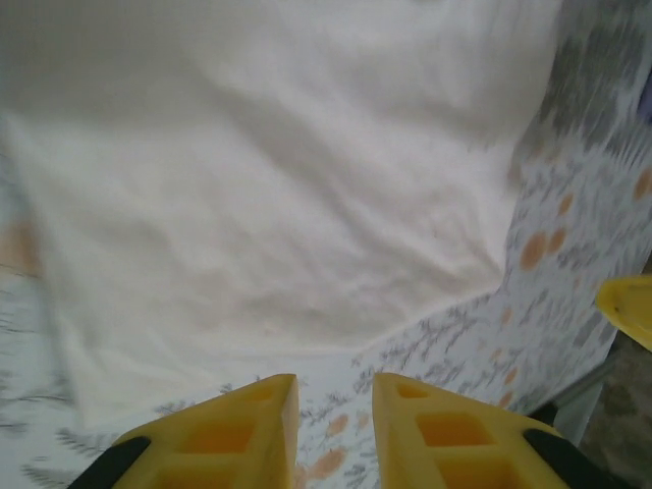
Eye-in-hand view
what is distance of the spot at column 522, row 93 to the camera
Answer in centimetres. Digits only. 27.2
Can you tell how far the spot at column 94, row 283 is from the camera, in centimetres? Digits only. 16.0
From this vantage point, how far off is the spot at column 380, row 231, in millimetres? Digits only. 237
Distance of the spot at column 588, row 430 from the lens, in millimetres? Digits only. 732
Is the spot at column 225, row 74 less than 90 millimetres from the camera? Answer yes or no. no
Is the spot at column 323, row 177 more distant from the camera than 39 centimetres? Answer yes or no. no
